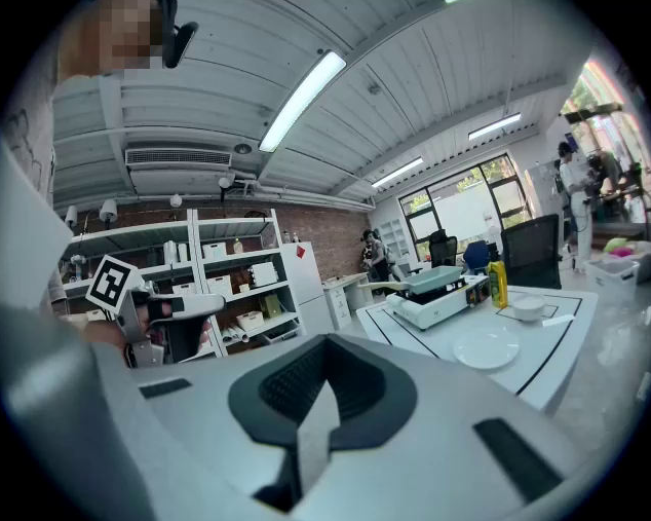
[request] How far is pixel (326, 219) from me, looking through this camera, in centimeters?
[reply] 359.7cm
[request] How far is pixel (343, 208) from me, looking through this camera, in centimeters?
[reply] 400.7cm
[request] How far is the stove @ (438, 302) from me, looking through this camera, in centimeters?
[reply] 39.1cm
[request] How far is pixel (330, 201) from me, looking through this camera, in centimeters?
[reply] 344.0cm
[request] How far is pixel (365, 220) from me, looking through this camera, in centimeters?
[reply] 480.5cm
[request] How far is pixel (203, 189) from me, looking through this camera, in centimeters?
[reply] 176.2cm
